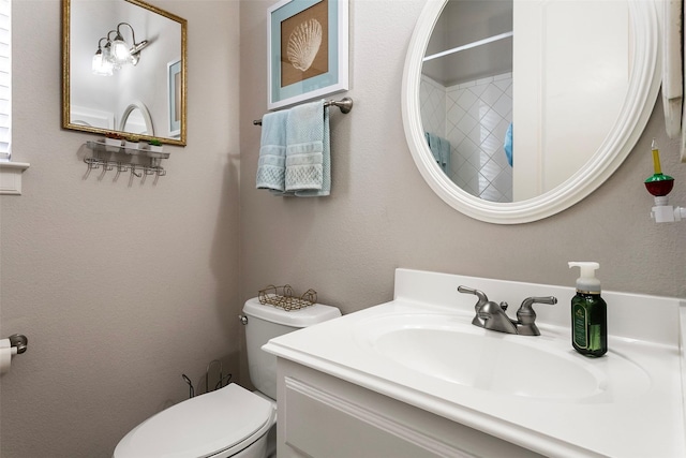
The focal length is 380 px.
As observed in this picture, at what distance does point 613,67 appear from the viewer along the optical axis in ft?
2.87

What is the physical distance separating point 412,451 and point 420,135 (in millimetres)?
867

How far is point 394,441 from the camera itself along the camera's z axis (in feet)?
2.04

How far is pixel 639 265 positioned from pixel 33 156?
5.66ft

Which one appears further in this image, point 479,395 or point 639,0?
point 639,0

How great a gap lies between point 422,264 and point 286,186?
1.87ft

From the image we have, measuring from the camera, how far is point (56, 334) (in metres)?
1.29

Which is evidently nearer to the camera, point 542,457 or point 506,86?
point 542,457

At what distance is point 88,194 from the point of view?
136 centimetres

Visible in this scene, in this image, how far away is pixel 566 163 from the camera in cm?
94

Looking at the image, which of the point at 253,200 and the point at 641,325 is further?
the point at 253,200

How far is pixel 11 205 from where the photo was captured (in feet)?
3.92

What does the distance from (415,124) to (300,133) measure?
426 mm

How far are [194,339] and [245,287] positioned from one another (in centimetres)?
31

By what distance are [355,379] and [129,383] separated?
1.22 metres

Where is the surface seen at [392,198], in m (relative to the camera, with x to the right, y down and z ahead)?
(0.16, -0.10, 1.26)

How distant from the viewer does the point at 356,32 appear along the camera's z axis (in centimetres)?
134

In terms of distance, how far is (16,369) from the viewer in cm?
121

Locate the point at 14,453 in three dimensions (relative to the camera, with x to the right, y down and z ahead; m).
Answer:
(-1.03, 0.70, 1.20)

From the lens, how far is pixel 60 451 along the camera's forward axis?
1295mm

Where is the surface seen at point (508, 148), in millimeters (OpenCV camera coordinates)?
(446, -216, 1030)

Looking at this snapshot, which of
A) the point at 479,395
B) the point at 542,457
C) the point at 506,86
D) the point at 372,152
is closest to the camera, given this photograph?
the point at 542,457

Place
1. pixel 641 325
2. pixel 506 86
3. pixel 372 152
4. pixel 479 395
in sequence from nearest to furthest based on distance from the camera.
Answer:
pixel 479 395 < pixel 641 325 < pixel 506 86 < pixel 372 152
